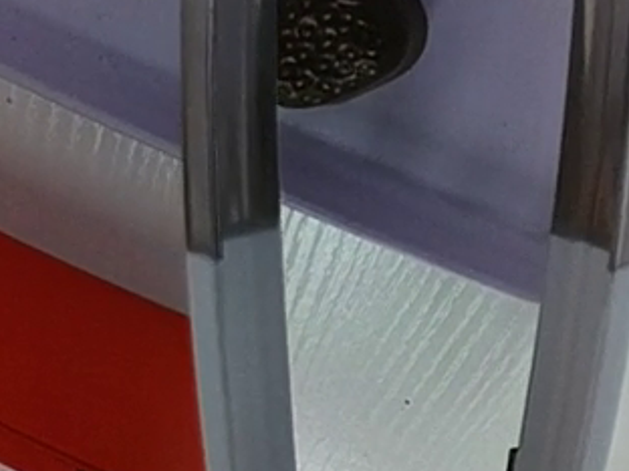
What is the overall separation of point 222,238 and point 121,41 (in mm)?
89

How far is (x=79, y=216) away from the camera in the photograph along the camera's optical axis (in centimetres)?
16.0

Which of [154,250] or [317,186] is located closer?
[317,186]

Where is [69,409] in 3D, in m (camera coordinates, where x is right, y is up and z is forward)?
(-0.050, -0.036, 0.133)

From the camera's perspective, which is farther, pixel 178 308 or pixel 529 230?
pixel 178 308

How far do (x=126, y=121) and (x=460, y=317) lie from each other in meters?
0.085

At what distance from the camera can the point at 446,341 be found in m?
0.161

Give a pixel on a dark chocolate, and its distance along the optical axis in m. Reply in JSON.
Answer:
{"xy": [345, 43], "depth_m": 0.111}

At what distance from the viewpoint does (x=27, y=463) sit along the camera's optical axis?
121mm

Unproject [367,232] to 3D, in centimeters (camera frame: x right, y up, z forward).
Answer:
(1.0, 0.1, 13.2)

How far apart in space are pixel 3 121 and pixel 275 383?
11.7 cm

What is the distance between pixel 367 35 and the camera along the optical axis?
0.109 meters

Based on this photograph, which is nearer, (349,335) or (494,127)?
(494,127)

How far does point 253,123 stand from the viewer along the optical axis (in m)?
0.060

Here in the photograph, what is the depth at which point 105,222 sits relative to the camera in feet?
0.523

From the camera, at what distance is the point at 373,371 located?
0.170 metres

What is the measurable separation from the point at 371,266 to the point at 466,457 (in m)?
0.068

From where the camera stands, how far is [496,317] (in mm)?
156
